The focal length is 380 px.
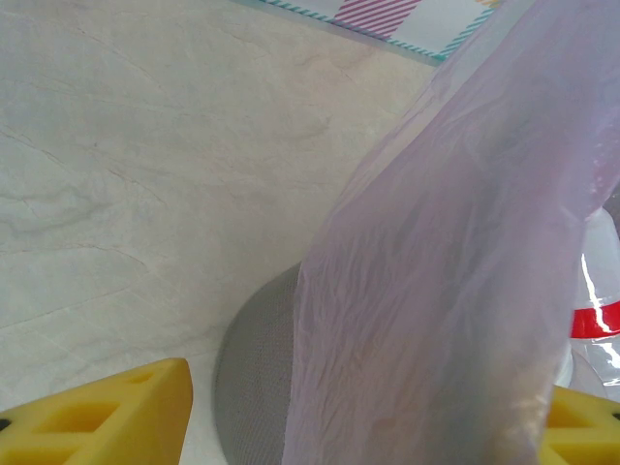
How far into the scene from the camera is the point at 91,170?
0.984ft

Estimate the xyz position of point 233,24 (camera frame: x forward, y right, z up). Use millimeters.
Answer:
(393, -73, 218)

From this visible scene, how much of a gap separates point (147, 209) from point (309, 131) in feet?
0.60

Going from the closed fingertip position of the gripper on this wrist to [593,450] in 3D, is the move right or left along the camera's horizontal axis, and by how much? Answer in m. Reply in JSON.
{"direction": "right", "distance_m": 0.043}

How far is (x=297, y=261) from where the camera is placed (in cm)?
35.9

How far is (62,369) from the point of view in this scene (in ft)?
0.85

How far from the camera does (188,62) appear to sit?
1.181 ft

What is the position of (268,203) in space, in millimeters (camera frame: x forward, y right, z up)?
(360, -34, 28)

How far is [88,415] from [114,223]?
0.26m

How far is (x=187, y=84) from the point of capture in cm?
35.4

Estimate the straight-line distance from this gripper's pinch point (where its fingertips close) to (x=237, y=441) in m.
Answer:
0.24

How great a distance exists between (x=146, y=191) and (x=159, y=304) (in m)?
0.09

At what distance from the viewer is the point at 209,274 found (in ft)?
1.05

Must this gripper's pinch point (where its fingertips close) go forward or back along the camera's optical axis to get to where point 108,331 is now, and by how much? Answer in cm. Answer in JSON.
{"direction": "forward", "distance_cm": 18.5}

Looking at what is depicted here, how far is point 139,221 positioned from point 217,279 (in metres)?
0.08

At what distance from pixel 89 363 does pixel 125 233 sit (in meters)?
0.10

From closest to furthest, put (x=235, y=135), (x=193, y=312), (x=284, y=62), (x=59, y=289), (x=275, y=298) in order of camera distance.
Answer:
(x=59, y=289)
(x=193, y=312)
(x=275, y=298)
(x=235, y=135)
(x=284, y=62)

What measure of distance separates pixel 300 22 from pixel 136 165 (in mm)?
264

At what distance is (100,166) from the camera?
11.95 inches

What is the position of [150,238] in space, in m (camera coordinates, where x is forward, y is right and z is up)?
(0.307, -0.124, -0.004)

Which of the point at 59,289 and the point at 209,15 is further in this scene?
the point at 209,15

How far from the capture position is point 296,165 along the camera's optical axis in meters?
0.39

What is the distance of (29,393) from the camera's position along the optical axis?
0.819 feet

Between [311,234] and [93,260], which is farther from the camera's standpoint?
[311,234]

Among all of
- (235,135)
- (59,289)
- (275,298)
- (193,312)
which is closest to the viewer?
(59,289)

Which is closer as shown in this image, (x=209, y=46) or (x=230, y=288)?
(x=230, y=288)

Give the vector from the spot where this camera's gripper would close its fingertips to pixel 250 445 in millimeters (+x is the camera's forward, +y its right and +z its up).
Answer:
(205, -43, -132)
